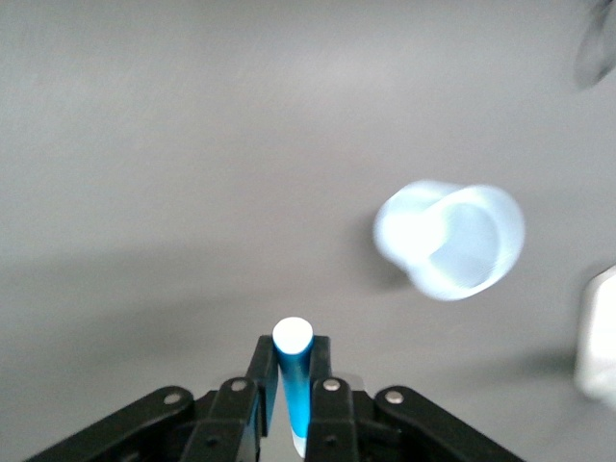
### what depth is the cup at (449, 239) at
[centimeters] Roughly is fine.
38

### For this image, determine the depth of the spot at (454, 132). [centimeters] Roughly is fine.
38

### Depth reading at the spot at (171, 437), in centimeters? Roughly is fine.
11

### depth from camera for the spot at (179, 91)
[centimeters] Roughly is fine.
33

